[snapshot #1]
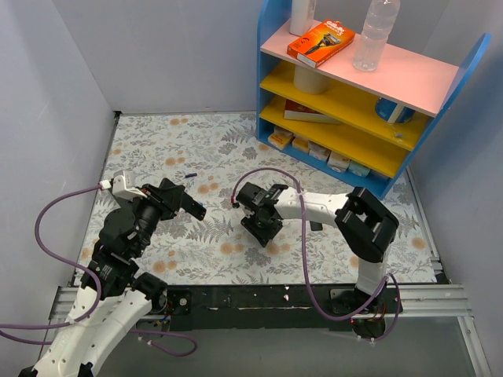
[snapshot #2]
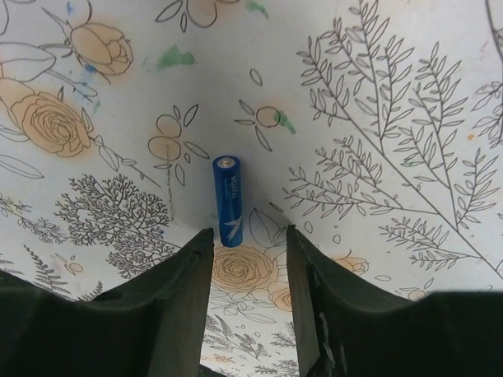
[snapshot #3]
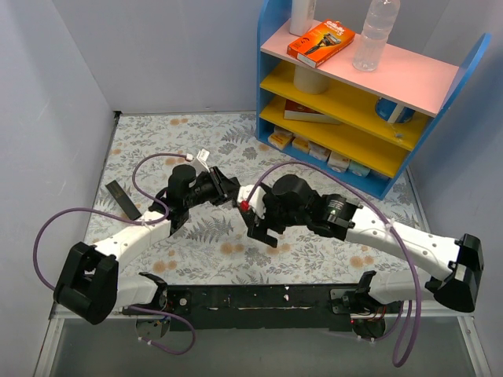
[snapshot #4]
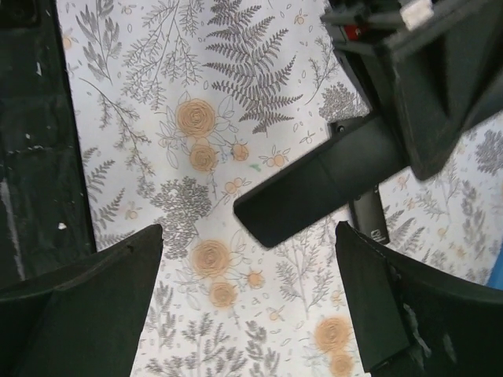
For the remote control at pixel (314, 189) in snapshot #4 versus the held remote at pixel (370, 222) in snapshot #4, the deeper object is the held remote.
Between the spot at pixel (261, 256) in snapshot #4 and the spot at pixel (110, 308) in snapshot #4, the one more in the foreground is the spot at pixel (110, 308) in snapshot #4.
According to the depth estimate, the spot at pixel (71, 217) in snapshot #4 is 298 mm from the camera.
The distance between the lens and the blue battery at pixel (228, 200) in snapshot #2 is 130 mm.
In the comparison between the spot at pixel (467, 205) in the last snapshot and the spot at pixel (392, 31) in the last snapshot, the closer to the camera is the spot at pixel (392, 31) in the last snapshot.
